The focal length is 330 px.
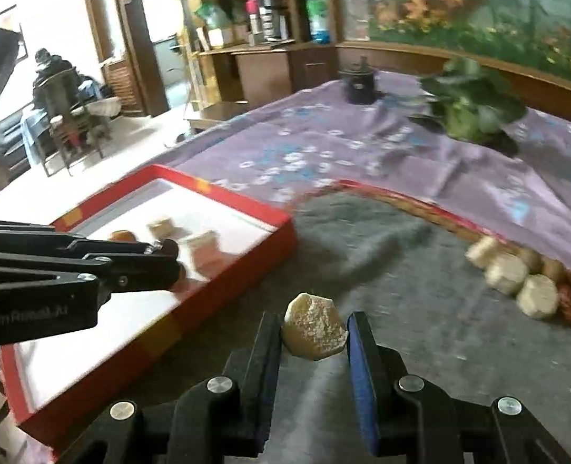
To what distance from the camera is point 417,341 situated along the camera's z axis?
190 millimetres

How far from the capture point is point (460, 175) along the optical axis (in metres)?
0.33

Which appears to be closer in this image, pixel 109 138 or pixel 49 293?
pixel 49 293

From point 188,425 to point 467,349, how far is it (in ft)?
0.61

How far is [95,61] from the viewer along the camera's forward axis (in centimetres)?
366.6

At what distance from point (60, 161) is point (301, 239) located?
3749mm

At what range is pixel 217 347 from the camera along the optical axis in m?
0.21

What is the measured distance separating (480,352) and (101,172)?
9.666ft

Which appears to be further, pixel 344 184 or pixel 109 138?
pixel 109 138

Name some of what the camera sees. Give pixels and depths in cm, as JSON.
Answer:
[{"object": "pale chunk", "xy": [315, 331], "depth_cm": 11.1}]

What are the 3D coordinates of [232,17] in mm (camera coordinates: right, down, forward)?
(-383, -1438, 1820)

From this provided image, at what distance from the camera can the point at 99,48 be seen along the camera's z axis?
3.54 metres

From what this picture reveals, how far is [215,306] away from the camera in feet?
0.74

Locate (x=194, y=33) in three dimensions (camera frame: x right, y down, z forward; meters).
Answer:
(-0.644, -1.348, 1.859)

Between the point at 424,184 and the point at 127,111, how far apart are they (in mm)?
4337

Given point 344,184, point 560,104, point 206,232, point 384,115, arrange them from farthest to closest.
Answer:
point 560,104, point 384,115, point 344,184, point 206,232

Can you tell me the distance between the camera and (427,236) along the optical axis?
0.26 m

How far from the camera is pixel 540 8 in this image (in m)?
0.71
